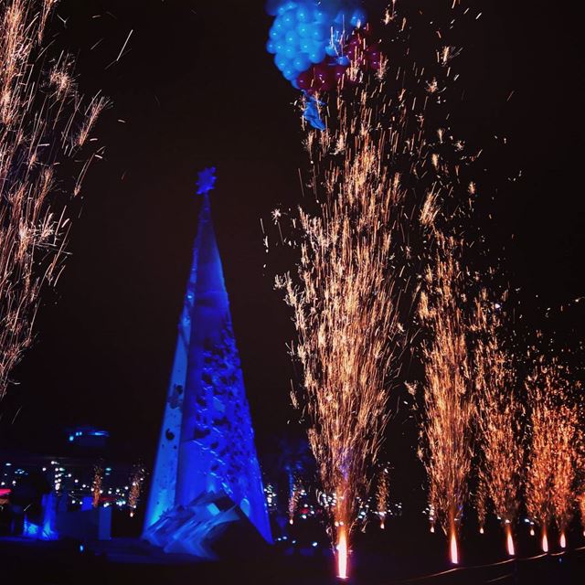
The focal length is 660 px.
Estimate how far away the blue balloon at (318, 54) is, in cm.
1135.2
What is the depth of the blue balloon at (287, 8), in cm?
1108.6
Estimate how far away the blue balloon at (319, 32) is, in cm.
1094.5
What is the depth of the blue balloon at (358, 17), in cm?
1125.8
